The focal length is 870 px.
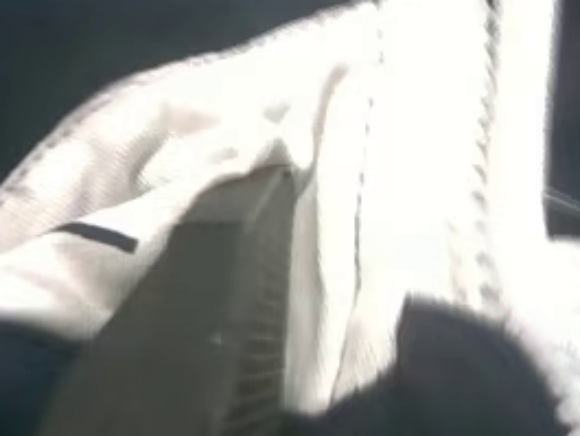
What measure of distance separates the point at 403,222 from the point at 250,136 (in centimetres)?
2.0

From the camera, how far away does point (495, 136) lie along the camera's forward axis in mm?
94

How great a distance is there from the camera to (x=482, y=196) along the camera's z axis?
94 millimetres

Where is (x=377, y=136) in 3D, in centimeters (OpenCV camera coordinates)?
(1.0, -1.0, 10.0)

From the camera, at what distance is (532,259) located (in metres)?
0.088

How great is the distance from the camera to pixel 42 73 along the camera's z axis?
105 mm

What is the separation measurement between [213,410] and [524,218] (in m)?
0.043

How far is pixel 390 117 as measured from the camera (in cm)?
10.0

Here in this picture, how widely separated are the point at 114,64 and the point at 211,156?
1.9cm

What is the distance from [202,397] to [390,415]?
0.082 feet

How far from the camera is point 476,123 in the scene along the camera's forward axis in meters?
0.096

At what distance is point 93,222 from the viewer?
91mm

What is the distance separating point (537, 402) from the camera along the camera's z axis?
0.078 meters

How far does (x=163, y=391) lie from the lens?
0.211ft

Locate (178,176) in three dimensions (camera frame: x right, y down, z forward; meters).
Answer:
(-0.012, -0.005, 0.097)

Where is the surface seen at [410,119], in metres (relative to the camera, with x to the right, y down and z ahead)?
(0.014, -0.011, 0.099)

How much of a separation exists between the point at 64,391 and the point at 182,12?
0.187 feet

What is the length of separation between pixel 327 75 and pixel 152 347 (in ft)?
0.150
